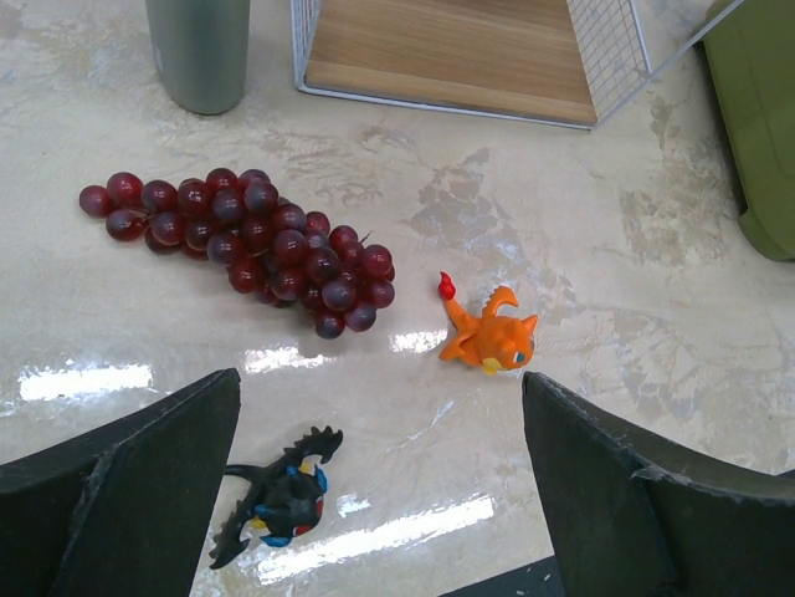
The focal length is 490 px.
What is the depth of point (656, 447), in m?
0.088
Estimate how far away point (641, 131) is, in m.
0.521
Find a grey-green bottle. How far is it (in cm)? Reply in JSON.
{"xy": [200, 36], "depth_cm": 28.6}
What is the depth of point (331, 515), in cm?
31.1
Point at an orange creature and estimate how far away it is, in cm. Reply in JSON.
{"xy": [492, 341], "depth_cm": 33.1}
